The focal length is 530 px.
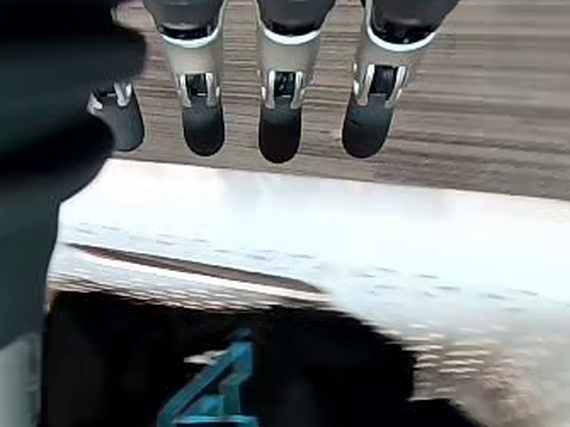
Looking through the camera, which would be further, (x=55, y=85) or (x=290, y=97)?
(x=290, y=97)

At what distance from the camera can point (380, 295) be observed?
0.14 meters

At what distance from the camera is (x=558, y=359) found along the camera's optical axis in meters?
0.14

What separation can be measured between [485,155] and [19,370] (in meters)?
0.66

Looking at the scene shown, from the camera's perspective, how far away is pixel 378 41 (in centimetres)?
13.3

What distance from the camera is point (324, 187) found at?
0.14 m

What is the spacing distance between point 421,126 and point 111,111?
60.2 centimetres

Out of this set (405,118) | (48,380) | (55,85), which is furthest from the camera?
(405,118)

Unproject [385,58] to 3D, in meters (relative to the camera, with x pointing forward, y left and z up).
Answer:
(0.138, -0.024, 0.037)

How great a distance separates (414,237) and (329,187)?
24mm

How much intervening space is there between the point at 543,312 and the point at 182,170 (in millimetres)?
97

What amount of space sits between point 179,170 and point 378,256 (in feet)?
0.19

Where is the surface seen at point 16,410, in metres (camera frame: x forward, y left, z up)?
(0.064, 0.034, -0.025)

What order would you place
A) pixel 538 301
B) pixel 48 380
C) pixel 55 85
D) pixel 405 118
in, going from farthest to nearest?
pixel 405 118, pixel 48 380, pixel 538 301, pixel 55 85

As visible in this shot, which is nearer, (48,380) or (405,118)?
(48,380)

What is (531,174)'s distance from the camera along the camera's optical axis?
0.64 metres

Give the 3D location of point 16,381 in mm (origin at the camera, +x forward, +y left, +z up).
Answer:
(63, 34, -21)

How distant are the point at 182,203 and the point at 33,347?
8.5 centimetres

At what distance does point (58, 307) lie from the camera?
0.695ft

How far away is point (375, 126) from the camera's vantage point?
0.534 ft

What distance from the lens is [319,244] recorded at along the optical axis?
140mm

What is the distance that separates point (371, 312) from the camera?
0.15 m
